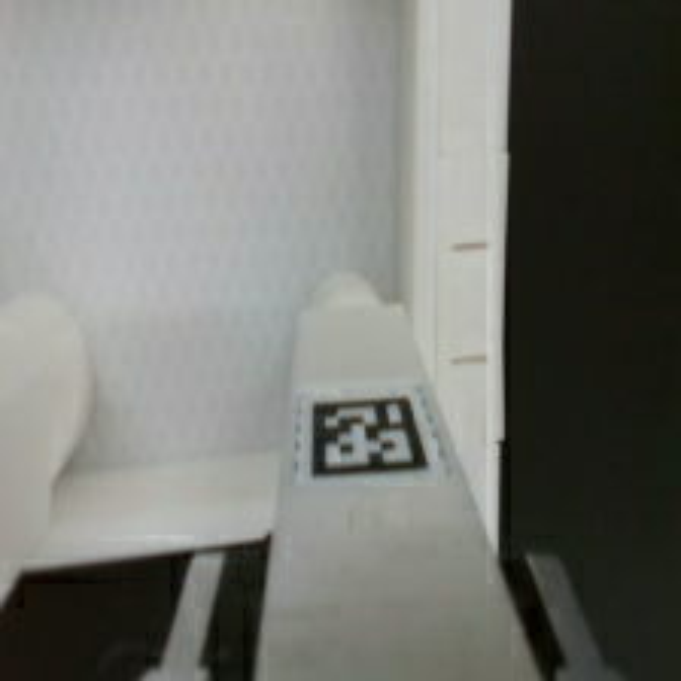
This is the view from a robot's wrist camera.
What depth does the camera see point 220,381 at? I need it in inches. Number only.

6.7

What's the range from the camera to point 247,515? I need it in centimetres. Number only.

14.8

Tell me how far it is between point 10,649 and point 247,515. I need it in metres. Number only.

0.102

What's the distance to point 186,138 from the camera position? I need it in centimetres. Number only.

15.9

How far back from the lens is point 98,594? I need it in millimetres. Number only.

176

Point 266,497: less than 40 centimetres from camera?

yes

